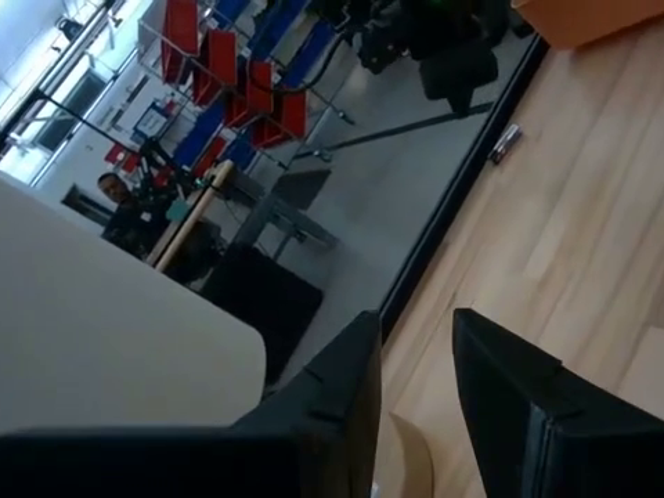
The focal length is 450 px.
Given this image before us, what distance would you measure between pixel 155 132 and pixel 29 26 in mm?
1445

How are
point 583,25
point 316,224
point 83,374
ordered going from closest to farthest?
point 83,374
point 583,25
point 316,224

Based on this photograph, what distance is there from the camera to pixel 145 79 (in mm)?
3958

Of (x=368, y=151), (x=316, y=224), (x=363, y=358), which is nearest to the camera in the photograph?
(x=363, y=358)

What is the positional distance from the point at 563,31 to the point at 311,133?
371.4 cm

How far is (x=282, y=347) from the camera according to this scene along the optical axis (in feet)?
8.283

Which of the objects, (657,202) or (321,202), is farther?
(321,202)

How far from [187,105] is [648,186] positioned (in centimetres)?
414.8

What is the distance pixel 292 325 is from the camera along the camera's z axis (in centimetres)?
254.4

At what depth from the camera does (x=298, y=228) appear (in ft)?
9.666

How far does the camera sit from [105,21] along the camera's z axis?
4121 mm

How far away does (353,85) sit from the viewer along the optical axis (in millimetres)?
4395

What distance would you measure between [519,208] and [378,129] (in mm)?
3132

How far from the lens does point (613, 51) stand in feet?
1.452

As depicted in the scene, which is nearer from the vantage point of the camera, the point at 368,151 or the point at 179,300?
the point at 179,300

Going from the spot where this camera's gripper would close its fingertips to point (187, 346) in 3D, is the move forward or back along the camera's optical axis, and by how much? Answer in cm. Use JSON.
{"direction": "forward", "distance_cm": 16.4}

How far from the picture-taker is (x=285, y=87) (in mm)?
3681

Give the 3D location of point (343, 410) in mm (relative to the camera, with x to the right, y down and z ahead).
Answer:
(2, 22, 61)

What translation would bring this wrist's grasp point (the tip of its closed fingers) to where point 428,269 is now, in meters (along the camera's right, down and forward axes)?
(0.089, 0.003, 0.390)

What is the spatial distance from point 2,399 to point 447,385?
1.000ft

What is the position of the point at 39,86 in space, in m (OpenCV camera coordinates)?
(-2.448, -1.366, 3.963)

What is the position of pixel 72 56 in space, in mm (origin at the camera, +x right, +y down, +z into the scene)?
(-2223, -1662, 4040)

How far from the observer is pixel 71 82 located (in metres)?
4.055

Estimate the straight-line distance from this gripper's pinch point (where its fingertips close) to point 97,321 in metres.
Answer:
0.202

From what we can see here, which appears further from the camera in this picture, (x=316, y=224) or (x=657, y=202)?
(x=316, y=224)

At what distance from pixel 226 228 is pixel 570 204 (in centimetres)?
266.8

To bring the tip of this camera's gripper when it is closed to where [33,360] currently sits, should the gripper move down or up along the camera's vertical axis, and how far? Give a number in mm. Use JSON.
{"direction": "down", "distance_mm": 32}
